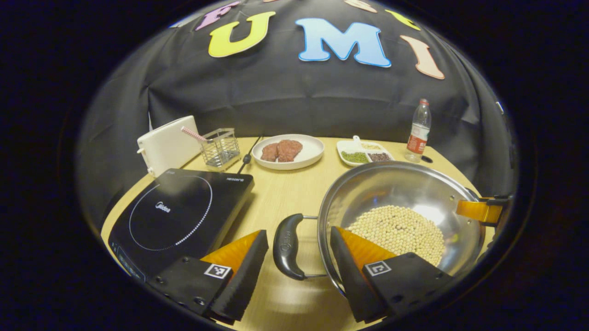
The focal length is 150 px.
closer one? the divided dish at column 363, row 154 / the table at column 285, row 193 Between the divided dish at column 363, row 154 and the table at column 285, row 193, the lens is nearest to the table.
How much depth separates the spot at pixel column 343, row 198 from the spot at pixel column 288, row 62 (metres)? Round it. The spot at pixel column 288, row 62 is farther from the camera than the spot at pixel column 343, row 198 by 0.22 meters.
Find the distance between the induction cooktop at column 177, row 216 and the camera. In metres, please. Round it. The depth of the induction cooktop at column 177, row 216 is 0.17 meters.
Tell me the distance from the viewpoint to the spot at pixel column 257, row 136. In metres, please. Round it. The z-distance from the camera to the spot at pixel column 257, row 136 is 0.62 meters.
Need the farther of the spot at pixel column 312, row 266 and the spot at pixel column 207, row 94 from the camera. From the camera's viewpoint, the farther of the spot at pixel column 312, row 266 and the spot at pixel column 207, row 94 is the spot at pixel column 207, row 94.
